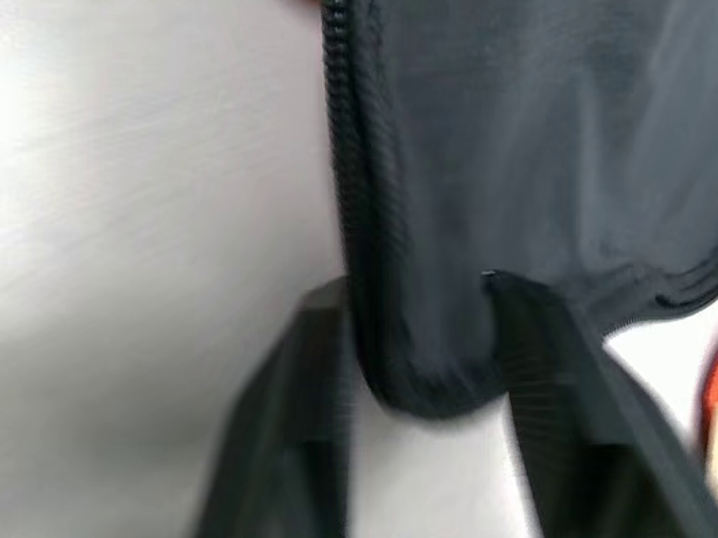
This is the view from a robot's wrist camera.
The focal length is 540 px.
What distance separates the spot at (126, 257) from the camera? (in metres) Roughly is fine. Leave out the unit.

0.09

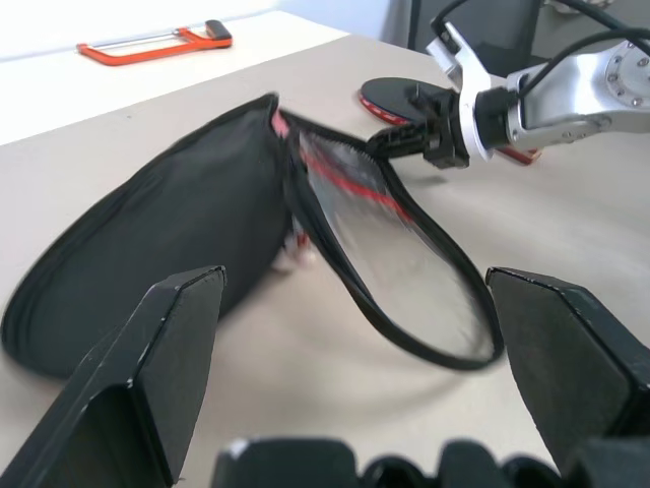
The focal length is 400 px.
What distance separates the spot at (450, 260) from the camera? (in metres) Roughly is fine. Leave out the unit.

0.31

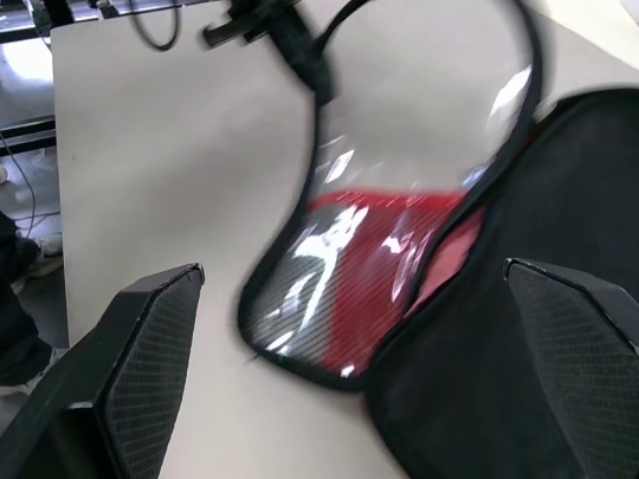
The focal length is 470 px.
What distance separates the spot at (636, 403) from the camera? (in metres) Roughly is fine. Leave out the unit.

0.07

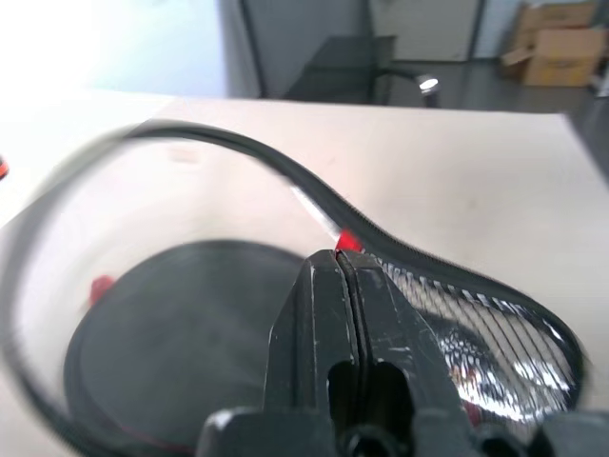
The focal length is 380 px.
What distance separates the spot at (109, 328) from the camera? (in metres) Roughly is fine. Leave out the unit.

0.23

